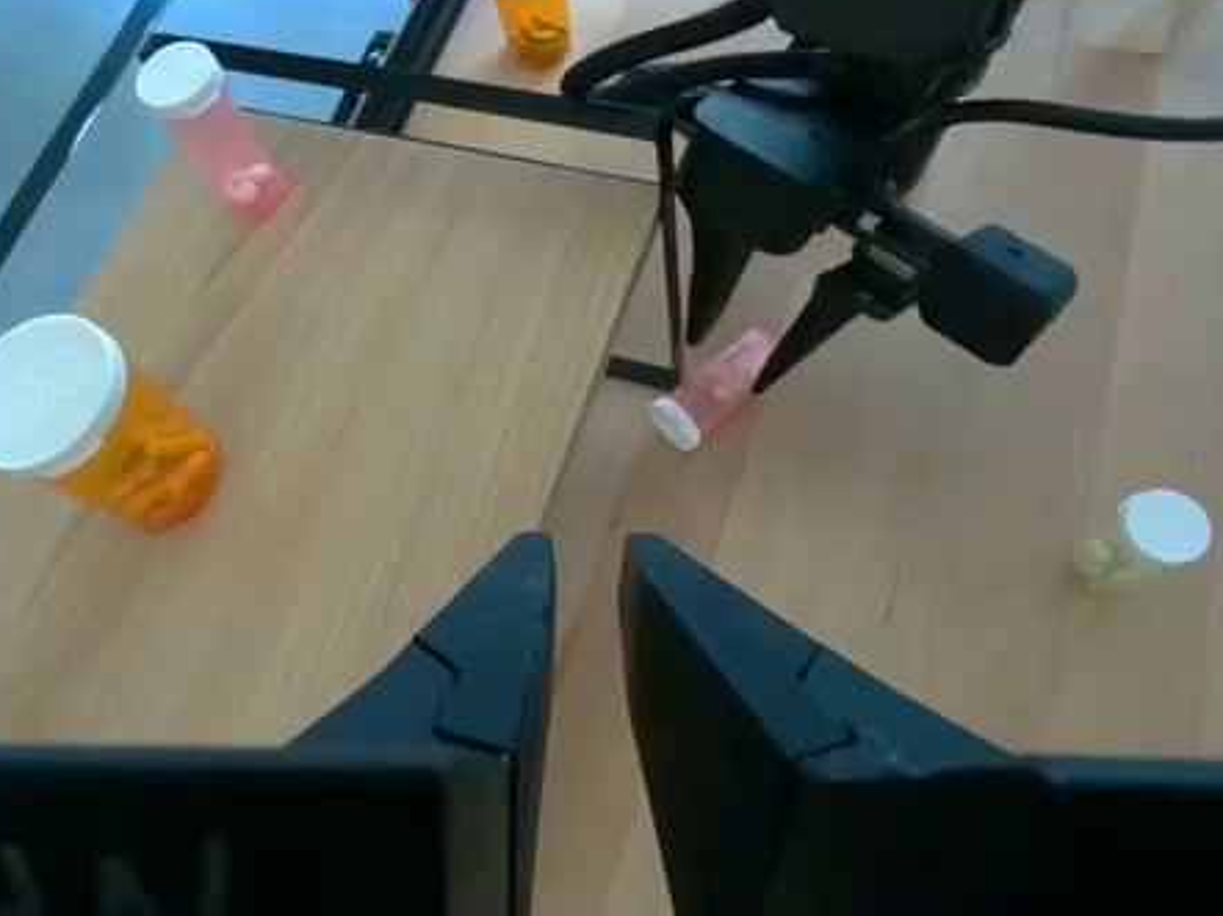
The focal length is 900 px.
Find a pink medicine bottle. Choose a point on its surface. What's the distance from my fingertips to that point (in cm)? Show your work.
Where the fingertips would meet: pixel (588, 583), depth ≈ 11.0 cm
Pink medicine bottle: pixel (181, 76), depth ≈ 28.1 cm
Forward = object depth − fingertip depth = 28.1 − 11.0 = 17.1 cm
Right of the fingertips ≈ -11.2 cm
Down from the fingertips ≈ -13.0 cm
Straight-line distance = √(forward² + right² + down²) = √(17.1² + (-11.2)² + (-13.0)²) = 24.2 cm
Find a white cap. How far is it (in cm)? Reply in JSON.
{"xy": [40, 402], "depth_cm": 23.7}
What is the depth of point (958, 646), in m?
0.37
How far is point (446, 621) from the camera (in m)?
0.08
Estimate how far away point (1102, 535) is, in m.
0.35
